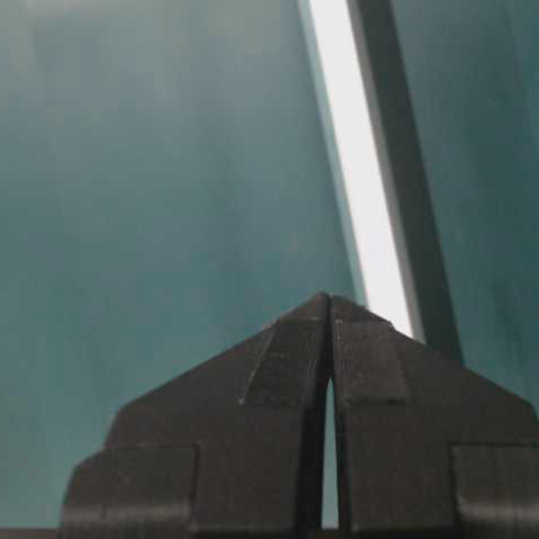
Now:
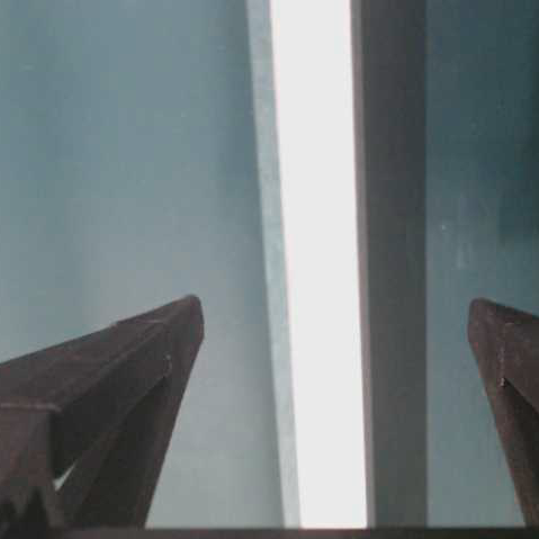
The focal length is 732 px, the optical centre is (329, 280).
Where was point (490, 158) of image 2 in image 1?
[455, 152]
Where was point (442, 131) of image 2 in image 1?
[427, 143]
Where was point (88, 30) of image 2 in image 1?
[238, 128]
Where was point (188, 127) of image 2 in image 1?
[292, 167]
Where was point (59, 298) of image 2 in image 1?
[228, 277]
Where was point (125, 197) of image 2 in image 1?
[262, 212]
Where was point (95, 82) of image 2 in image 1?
[243, 153]
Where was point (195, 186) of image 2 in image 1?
[298, 198]
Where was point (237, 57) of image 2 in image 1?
[314, 127]
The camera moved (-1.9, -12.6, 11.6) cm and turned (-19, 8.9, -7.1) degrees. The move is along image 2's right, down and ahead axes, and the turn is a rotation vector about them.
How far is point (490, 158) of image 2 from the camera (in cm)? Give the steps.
Match in image 1: (455, 152)
Lens distortion: small
Without the rotation = (455, 152) rotated by (19, -8.9, 7.1) degrees = (380, -107)
Shift in y = -107 - 158 = -265 px
Pixels from centre = -107 - 280 = -387 px
Depth = (focal length * move down - pixels from centre * move ahead) / shift = (732 * (-12.6) - (-387) * 11.6) / (-265) = (-9223.2 - (-4489.2)) / (-265) = -4734 / (-265) = 17.9 cm
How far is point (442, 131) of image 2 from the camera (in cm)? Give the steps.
Match in image 1: (427, 143)
Lens distortion: small
Without the rotation = (427, 143) rotated by (19, -8.9, 7.1) degrees = (351, -124)
Shift in y = -124 - 131 = -255 px
Pixels from centre = -124 - 280 = -404 px
Depth = (focal length * move down - pixels from centre * move ahead) / shift = (732 * (-12.6) - (-404) * 11.6) / (-255) = (-9223.2 - (-4686.4)) / (-255) = -4536.8 / (-255) = 17.8 cm
